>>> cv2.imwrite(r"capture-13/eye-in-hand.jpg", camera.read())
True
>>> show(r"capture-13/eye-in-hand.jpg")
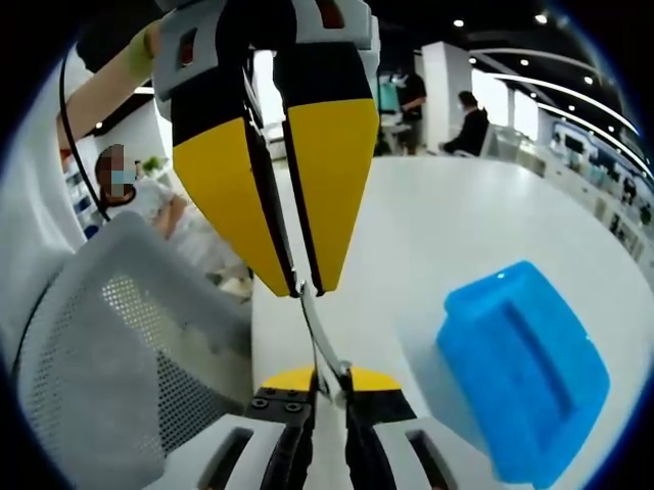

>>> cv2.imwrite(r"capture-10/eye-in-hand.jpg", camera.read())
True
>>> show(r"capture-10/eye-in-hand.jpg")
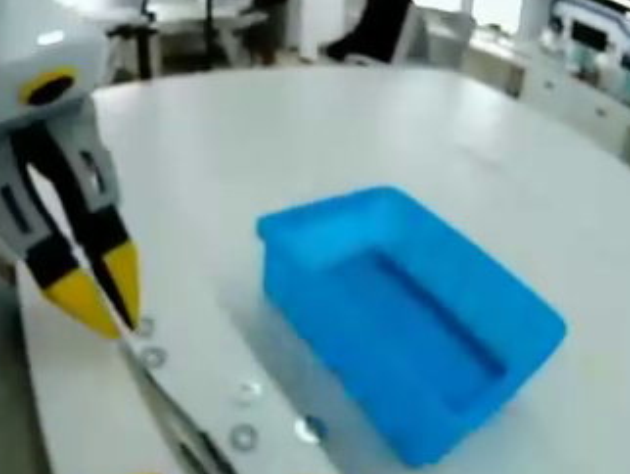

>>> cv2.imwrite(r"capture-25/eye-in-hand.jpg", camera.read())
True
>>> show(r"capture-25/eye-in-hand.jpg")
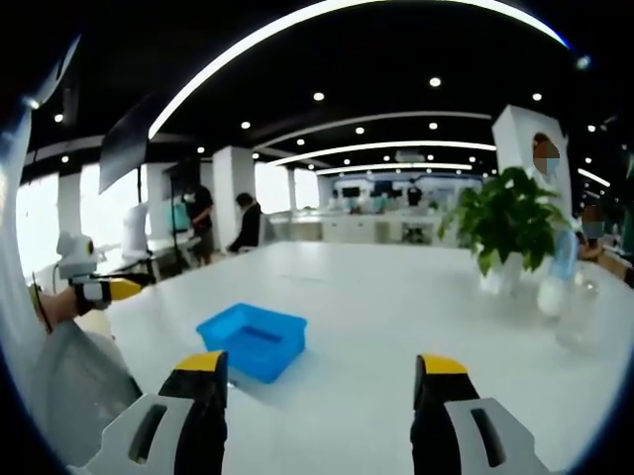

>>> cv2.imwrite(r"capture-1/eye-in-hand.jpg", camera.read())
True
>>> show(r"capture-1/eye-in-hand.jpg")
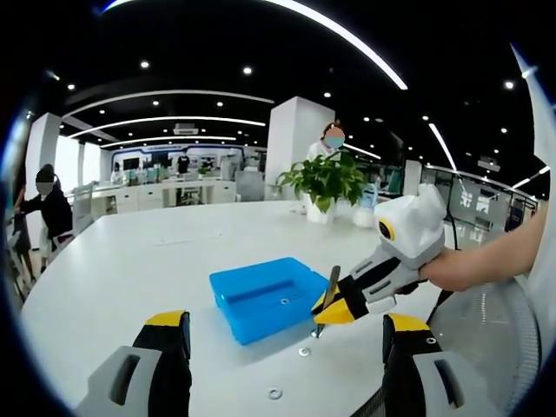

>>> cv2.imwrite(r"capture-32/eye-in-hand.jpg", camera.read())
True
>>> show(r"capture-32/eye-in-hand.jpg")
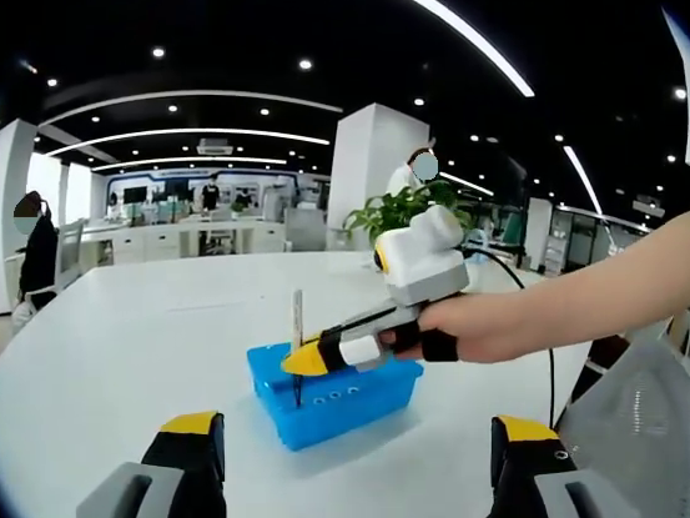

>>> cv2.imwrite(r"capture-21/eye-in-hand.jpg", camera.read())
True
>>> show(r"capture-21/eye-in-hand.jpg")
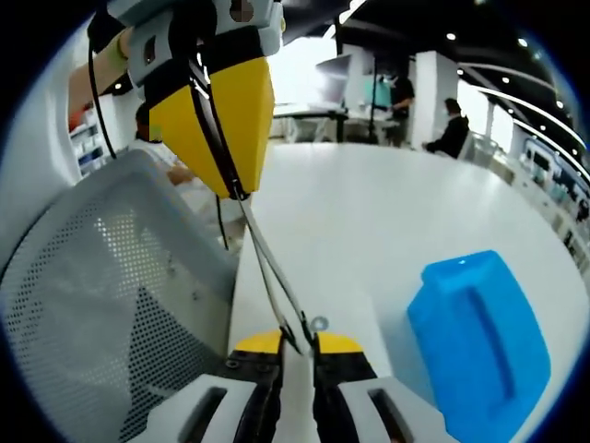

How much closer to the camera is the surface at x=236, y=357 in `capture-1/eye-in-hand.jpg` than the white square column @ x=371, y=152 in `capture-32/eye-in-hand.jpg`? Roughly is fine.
2828 mm

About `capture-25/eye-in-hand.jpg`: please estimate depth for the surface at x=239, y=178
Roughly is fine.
3590 mm

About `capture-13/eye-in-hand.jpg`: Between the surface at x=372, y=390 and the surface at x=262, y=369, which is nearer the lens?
the surface at x=372, y=390

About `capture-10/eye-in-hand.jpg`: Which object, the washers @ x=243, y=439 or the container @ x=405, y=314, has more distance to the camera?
the container

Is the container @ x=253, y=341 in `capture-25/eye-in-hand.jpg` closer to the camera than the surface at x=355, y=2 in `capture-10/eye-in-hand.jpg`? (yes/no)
yes

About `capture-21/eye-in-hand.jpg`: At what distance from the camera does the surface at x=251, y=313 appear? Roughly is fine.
159 mm

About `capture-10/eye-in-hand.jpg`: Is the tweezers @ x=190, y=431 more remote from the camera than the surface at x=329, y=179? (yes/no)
no

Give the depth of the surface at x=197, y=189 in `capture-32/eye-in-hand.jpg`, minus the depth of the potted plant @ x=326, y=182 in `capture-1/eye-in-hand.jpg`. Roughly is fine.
3634 mm

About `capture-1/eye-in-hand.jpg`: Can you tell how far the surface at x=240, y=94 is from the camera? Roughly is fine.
2883 mm

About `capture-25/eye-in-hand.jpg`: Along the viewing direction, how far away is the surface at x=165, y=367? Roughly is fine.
253 mm

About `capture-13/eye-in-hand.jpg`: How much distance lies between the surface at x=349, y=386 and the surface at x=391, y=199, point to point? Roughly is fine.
356 mm

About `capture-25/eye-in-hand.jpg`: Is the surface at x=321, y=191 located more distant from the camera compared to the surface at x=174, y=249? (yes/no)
yes

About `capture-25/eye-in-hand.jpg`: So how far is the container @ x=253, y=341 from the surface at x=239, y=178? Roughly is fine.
3862 mm

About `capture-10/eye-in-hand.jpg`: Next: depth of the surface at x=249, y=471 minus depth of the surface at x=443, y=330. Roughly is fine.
-94 mm

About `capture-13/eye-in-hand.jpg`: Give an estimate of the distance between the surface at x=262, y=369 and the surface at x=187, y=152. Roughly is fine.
169 mm

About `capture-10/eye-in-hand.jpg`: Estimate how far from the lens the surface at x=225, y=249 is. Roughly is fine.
307 mm

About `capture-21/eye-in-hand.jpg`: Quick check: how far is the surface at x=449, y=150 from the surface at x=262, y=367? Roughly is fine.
1864 mm

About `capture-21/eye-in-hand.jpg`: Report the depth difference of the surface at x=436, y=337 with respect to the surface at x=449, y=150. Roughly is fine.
-1055 mm

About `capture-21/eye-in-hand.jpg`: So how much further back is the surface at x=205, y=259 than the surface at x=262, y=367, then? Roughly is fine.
110 mm

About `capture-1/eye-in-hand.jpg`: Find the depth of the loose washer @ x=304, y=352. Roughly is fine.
202 mm

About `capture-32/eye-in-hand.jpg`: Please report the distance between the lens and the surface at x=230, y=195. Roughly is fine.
4559 mm

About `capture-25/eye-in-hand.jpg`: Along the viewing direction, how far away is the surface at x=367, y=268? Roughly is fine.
752 mm

